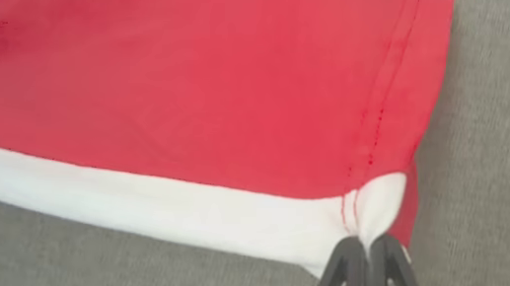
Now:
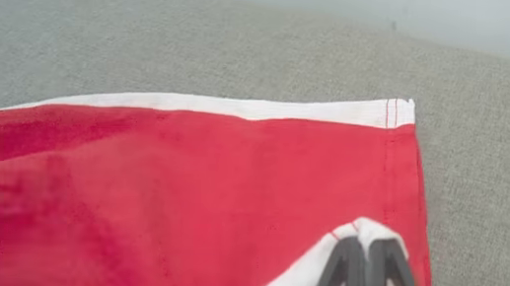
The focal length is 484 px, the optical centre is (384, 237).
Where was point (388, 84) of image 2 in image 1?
out of view
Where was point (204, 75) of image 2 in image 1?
out of view
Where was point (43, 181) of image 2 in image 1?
out of view
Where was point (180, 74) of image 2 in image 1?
out of view
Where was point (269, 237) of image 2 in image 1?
out of view
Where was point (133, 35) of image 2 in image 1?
out of view
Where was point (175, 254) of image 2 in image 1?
out of view
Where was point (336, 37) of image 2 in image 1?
out of view
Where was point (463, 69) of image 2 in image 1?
out of view
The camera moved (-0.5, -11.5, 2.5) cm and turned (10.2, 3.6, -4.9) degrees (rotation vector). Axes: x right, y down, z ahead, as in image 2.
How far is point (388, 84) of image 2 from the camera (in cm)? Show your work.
Same point in image 1: out of view, so can't triangulate
Estimated depth ≈ 30.9 cm
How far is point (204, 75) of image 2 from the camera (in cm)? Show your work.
Same point in image 1: out of view, so can't triangulate
Estimated depth ≈ 30.9 cm
